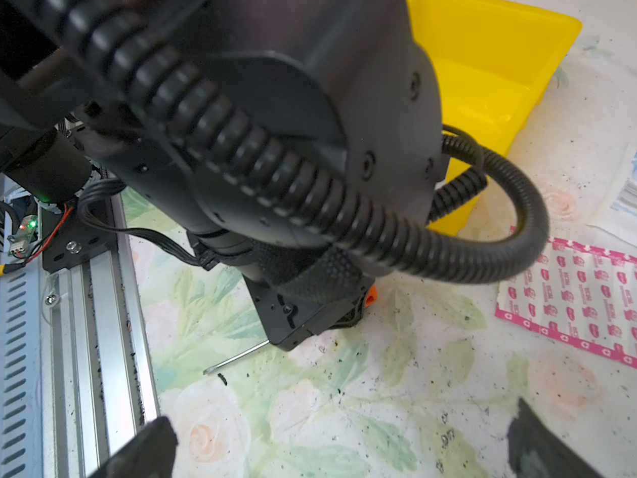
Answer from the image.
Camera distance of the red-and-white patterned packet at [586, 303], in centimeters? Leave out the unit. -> 25.2
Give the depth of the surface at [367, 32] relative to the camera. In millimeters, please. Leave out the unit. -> 65
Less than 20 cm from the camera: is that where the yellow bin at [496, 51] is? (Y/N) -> N.
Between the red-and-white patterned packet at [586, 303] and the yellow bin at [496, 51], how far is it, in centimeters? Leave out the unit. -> 26.6
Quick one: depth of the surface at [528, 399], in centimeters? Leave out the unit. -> 23.1
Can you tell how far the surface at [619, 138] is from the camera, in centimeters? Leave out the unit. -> 31.9
